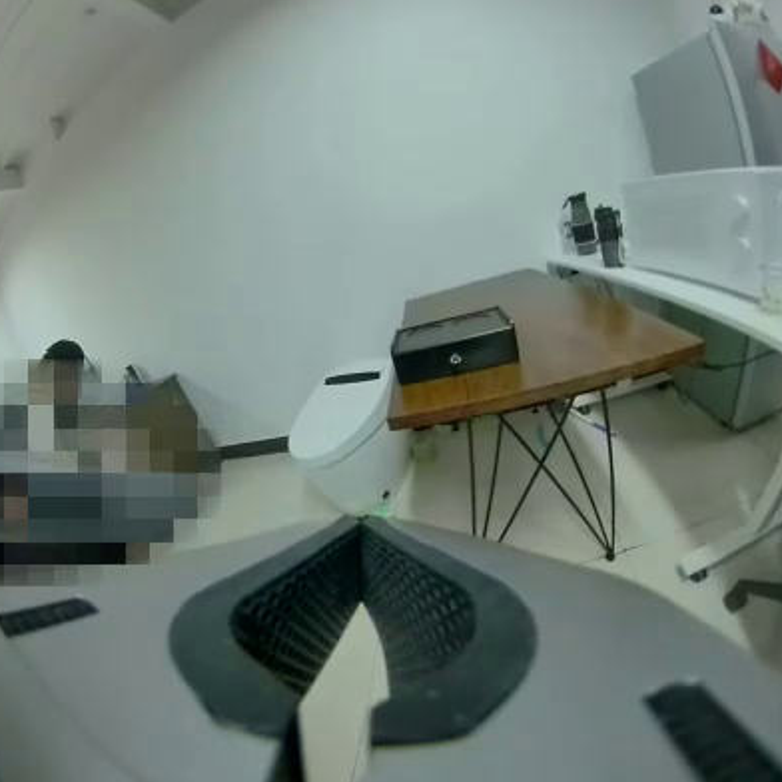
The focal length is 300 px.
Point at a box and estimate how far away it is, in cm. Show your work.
Location: (451, 348)
Edge pixels: (393, 359), (514, 333)
Apparent size = sqrt((514 - 393)**2 + (359 - 333)**2) = 124 px
Physical size ~ 23.6 cm
Distance = focal length * physical size / apparent size = 300 * 23.6 / 124 = 57.1 cm
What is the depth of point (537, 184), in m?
1.06
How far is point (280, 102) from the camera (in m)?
1.08
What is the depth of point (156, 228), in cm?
144.3
